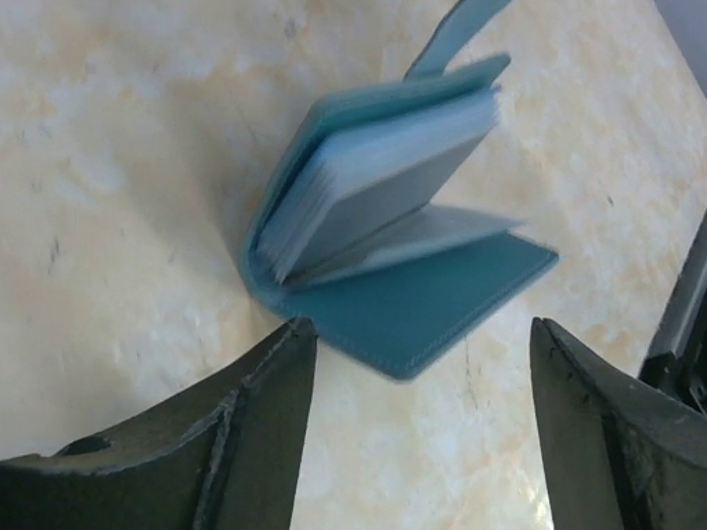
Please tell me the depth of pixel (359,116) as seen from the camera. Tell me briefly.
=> Approximately 179 mm.
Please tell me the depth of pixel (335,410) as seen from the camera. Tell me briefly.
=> Approximately 224 mm.
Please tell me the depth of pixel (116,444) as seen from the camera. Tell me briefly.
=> Approximately 77 mm.
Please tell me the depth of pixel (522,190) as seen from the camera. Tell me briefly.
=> Approximately 333 mm.
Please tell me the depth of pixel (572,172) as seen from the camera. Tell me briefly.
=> Approximately 371 mm.
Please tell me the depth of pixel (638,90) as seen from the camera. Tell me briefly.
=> Approximately 470 mm.
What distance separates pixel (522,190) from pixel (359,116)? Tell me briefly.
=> approx 181 mm
